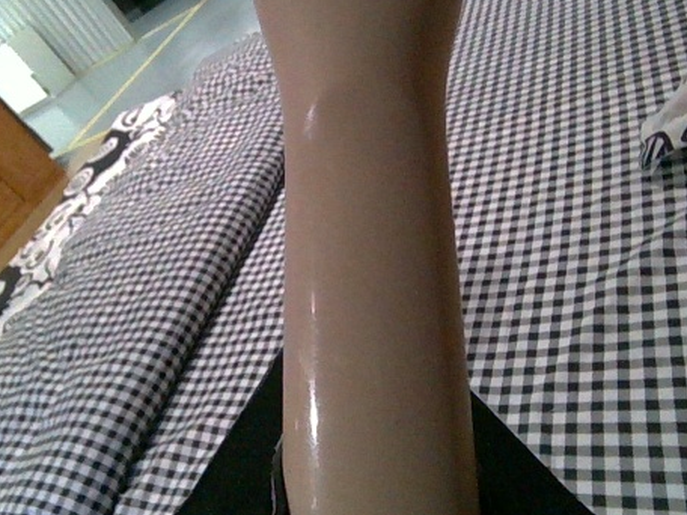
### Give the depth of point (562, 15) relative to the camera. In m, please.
Point (562, 15) sits about 1.065 m away.

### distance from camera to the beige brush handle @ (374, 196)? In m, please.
Depth: 0.075 m.

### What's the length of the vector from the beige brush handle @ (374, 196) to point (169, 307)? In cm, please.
Straight line: 87.8 cm.

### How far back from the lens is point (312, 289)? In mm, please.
It's roughly 74 mm from the lens.

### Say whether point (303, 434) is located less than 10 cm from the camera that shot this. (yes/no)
Yes

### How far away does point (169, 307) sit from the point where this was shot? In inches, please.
Looks like 35.7 in.

